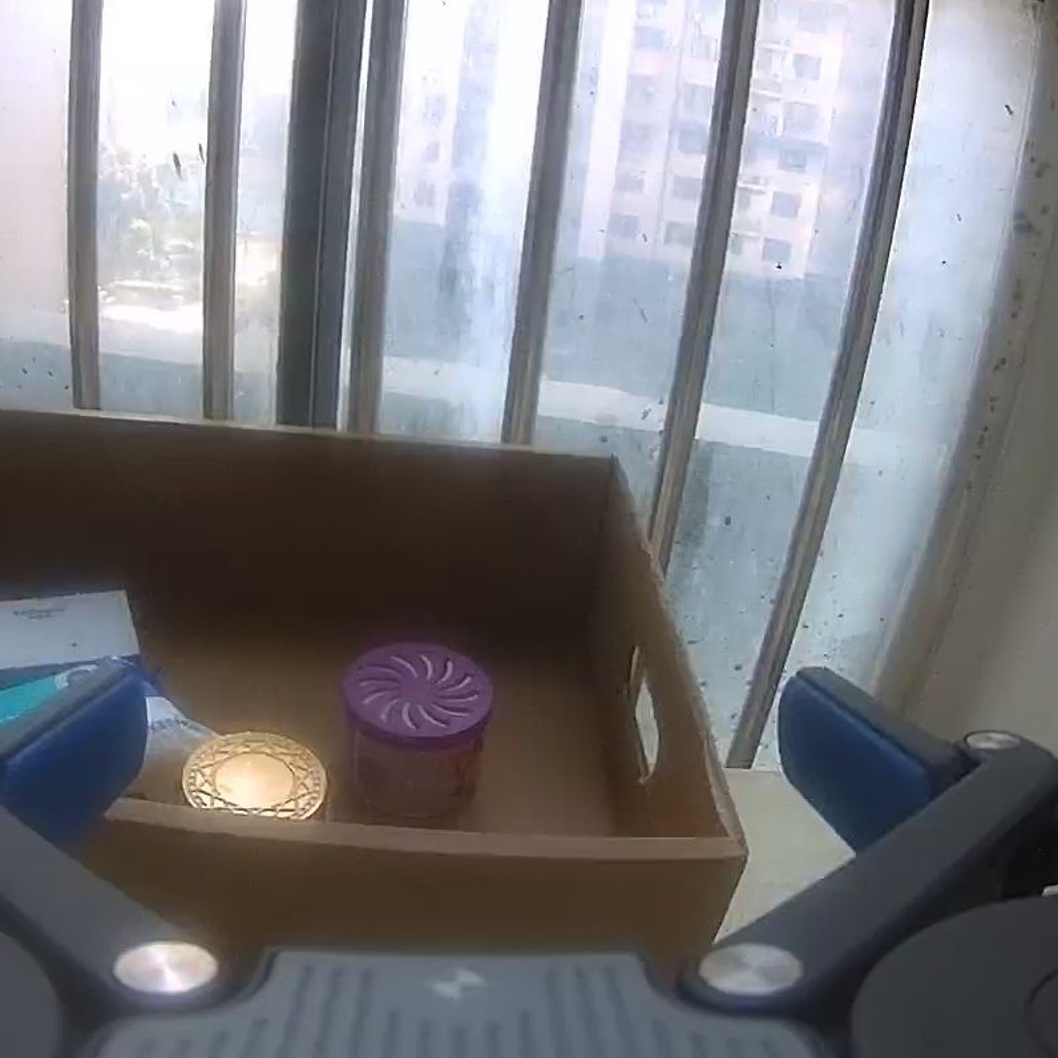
Which way sideways should the cardboard box seen at column 267, row 554 move so that it sits halfway across the photo horizontally? -> Right.
Compared with 0.056 m, is the purple swirl-vented lid narrower? Return a boolean. -> False
